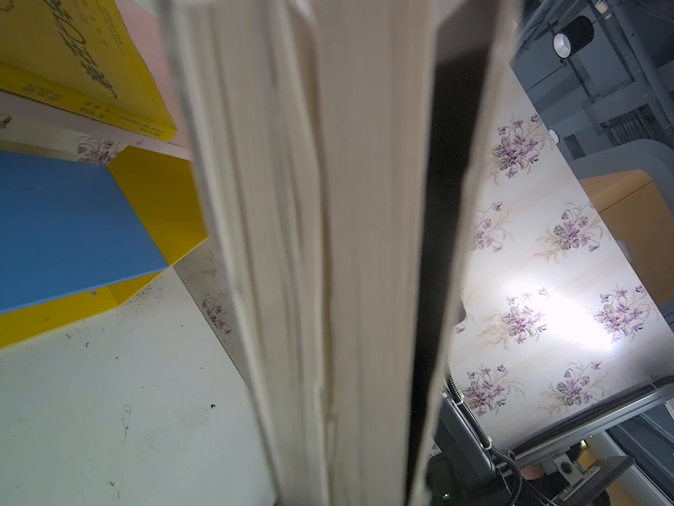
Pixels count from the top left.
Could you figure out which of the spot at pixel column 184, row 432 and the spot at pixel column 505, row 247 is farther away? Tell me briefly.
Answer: Farther: the spot at pixel column 505, row 247
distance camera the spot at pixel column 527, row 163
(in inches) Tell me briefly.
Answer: 28.1 in from the camera.
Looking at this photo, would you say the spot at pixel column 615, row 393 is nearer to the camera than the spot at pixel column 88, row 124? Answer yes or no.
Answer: no
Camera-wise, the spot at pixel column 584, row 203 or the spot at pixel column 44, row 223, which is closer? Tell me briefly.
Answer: Looks like the spot at pixel column 44, row 223.
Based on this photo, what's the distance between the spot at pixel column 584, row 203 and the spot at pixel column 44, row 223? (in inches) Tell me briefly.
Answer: Just about 39.7 in.
